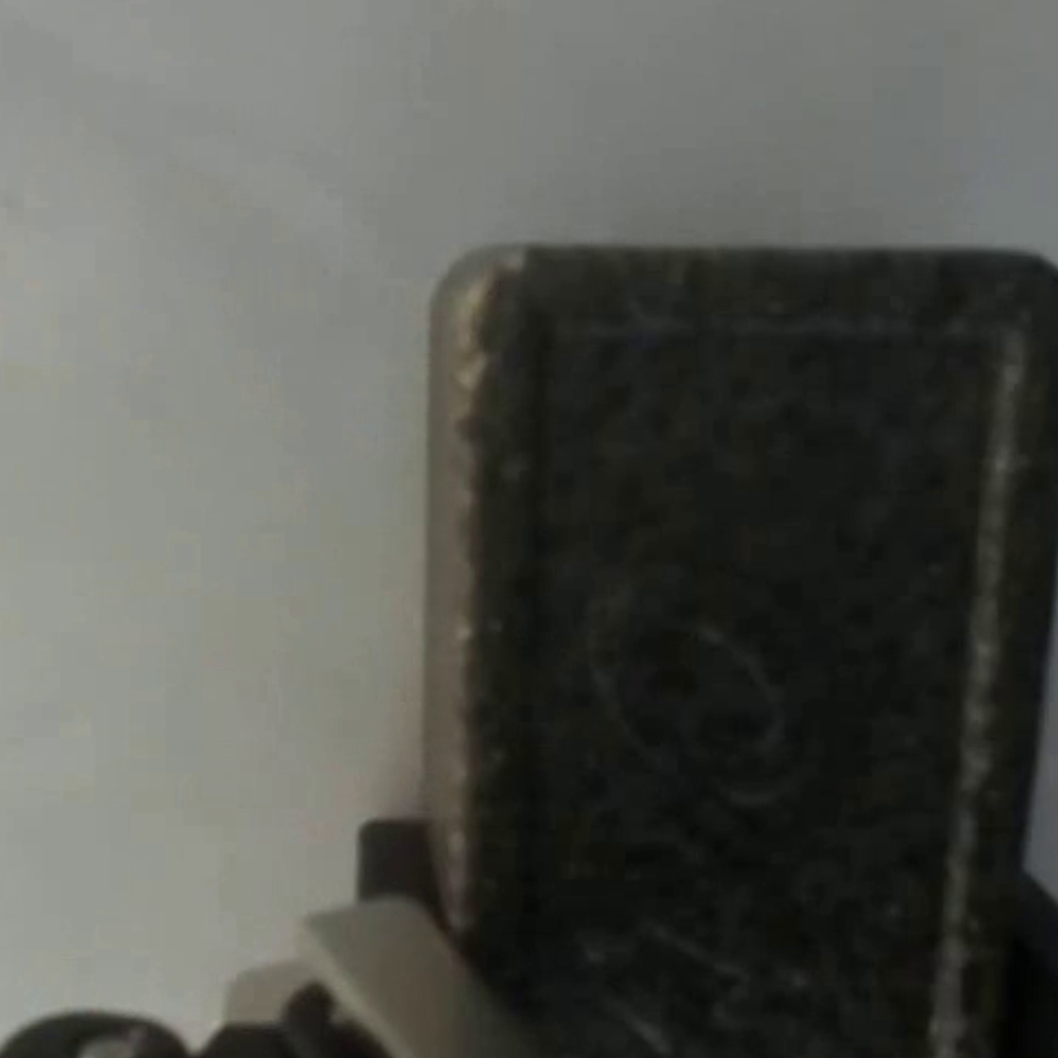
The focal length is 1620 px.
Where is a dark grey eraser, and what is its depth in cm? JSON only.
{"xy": [745, 438], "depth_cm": 12.7}
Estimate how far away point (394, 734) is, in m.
0.163
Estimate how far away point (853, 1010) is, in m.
0.137
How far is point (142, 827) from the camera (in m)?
0.161
